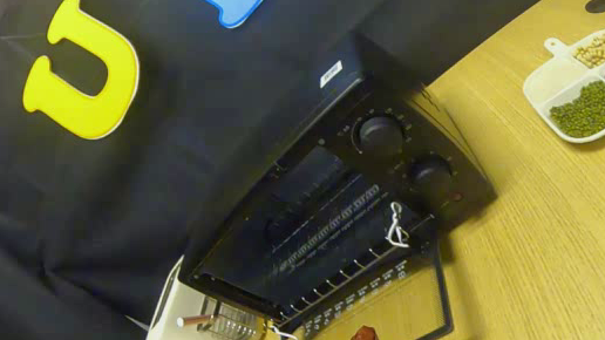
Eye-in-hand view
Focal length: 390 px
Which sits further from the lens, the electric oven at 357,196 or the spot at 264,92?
My answer is the spot at 264,92.

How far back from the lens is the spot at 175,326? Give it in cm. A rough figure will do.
The spot at 175,326 sits about 54 cm away.

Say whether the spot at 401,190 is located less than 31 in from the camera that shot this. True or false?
True

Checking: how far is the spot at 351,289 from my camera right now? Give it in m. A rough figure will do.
About 0.39 m from the camera.

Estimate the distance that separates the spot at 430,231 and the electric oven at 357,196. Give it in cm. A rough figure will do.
approx 15 cm

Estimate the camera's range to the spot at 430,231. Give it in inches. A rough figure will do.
That's 13 in.

